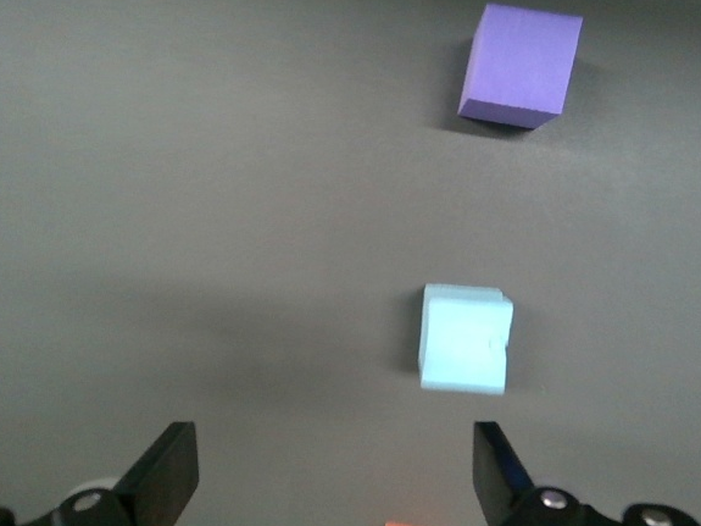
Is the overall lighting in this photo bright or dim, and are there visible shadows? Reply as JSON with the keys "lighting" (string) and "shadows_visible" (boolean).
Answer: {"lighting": "dim", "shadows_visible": true}
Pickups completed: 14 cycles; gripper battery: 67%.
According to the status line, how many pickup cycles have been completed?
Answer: 14 pickup cycles have been completed.
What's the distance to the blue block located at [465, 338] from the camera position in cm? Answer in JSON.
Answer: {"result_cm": 32.0}
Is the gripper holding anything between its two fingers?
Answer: No, nothing is held.
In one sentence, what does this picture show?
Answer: A robot gripper's two dark fingers reach in above a plain grey surface that has a purple block and a pale blue block on it.
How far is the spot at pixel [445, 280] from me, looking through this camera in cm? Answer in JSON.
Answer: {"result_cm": 37.8}
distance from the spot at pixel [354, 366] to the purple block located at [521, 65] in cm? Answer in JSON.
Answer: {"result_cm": 25.6}
